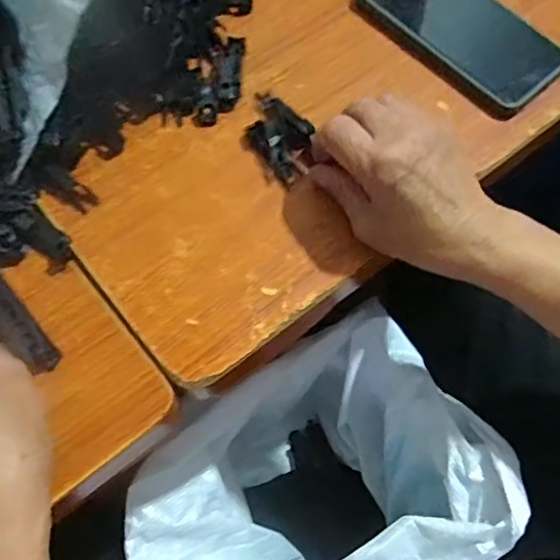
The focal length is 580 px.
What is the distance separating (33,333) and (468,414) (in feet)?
1.049

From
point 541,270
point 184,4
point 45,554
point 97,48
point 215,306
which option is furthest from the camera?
point 184,4

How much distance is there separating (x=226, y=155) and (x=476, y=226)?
18.4cm

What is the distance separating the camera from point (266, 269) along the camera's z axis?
1.261 feet

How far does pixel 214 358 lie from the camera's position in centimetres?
35.9

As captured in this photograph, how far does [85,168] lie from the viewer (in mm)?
421

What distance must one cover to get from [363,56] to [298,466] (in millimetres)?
427

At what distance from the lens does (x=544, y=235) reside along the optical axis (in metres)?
0.343

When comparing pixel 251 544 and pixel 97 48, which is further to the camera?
pixel 251 544

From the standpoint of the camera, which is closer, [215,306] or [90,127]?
[215,306]

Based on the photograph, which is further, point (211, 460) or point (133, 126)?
point (211, 460)

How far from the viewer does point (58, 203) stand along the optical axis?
1.350ft

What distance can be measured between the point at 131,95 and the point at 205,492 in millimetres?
318

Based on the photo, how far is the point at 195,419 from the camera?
49.3cm

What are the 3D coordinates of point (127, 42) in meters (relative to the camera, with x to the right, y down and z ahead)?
(-0.106, -0.165, 0.432)

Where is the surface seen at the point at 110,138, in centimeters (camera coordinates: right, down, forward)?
(-11.9, -9.9, 43.0)

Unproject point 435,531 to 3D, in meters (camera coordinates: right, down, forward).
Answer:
(0.111, 0.180, 0.390)

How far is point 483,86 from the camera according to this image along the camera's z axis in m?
0.426

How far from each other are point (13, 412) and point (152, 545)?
0.217 meters

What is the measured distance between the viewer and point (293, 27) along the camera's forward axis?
1.556 feet

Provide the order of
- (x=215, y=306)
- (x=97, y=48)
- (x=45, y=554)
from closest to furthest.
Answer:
(x=45, y=554) < (x=215, y=306) < (x=97, y=48)

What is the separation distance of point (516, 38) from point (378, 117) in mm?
170

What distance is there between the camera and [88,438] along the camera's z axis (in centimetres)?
34.2
